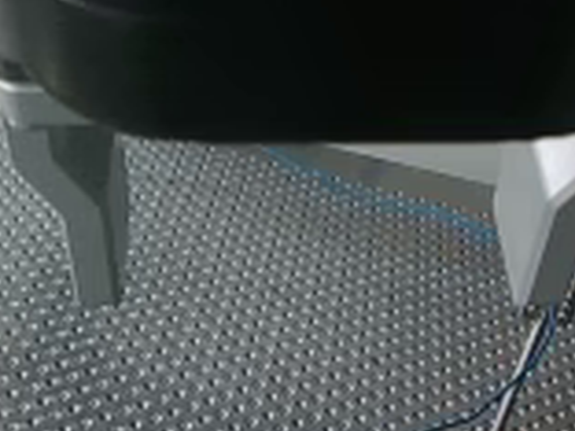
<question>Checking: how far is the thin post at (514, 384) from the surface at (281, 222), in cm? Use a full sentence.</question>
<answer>As the crow flies, the thin post at (514, 384) to the surface at (281, 222) is 28.6 cm.</answer>
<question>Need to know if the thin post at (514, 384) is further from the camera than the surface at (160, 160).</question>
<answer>No</answer>
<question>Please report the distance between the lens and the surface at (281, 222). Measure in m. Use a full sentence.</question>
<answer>The surface at (281, 222) has a depth from the camera of 0.946 m.</answer>
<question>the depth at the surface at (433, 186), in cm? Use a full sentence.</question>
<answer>Measured from the camera, the surface at (433, 186) is 106.8 cm away.</answer>
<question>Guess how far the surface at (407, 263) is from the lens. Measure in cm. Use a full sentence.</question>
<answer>Relative to the camera, the surface at (407, 263) sits at a depth of 93.4 cm.</answer>
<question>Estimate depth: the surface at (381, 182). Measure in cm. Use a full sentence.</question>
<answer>From the lens, the surface at (381, 182) is about 105.1 cm away.</answer>
